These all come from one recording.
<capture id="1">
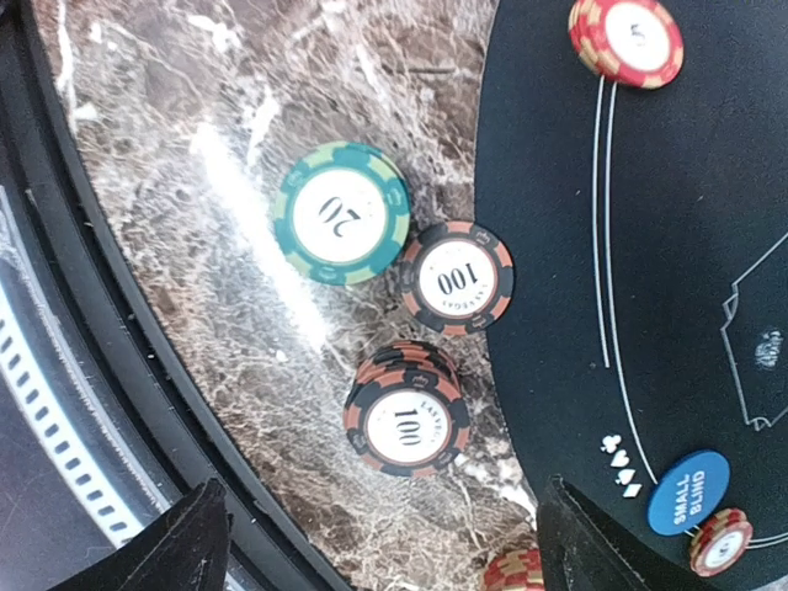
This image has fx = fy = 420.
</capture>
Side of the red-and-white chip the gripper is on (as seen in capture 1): left
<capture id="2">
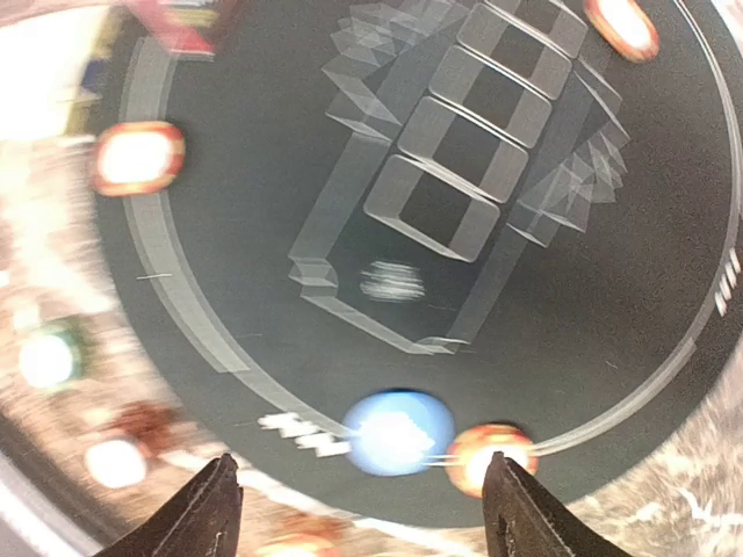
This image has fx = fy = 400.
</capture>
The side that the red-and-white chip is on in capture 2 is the left.
